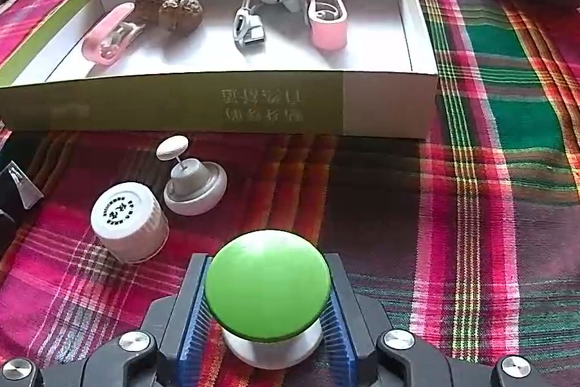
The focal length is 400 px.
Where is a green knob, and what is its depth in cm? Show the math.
Location: (268, 281)
Endpoints: (205, 286), (329, 286)
Size in pixels = 329 - 205 = 124 px
Real size ~ 3.3 cm
Depth = focal length * real size / size in pixels = 400 * 3.3 / 124 = 10.6 cm
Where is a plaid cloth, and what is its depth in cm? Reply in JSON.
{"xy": [579, 215], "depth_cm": 12.3}
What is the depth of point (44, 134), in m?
0.207
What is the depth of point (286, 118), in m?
0.168
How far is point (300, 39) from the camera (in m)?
0.225
